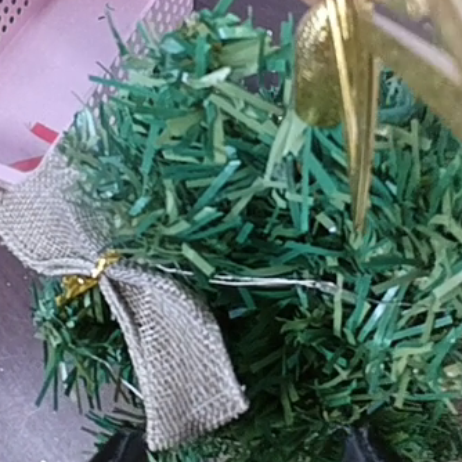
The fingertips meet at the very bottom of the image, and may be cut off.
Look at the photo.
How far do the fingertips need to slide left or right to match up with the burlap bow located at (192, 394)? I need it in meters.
left: 0.012 metres

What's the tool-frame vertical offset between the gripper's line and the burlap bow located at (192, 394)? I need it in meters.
up: 0.006 metres

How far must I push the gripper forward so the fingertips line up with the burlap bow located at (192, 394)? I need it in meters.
0.014 metres

